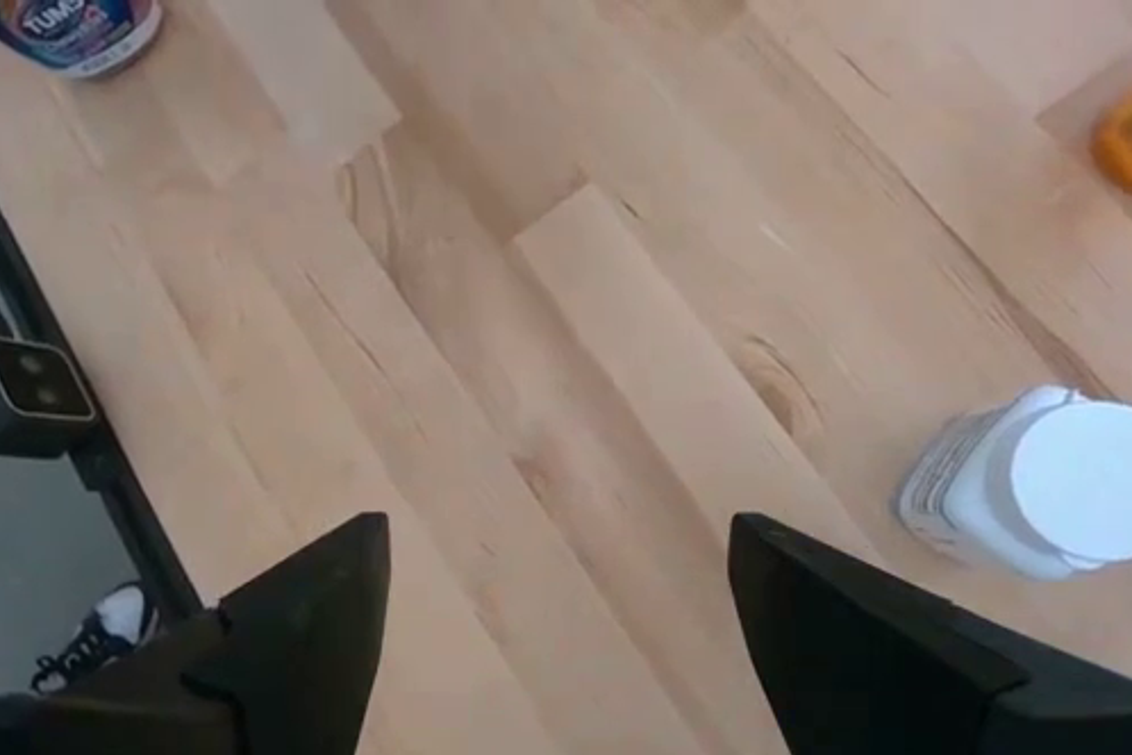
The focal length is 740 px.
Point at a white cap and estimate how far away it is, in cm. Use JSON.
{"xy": [1099, 465], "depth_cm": 17.8}
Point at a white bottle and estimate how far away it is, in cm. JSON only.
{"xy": [1046, 492], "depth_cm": 18.1}
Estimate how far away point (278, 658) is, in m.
0.065
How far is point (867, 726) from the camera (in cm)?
7.5
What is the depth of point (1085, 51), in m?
0.269
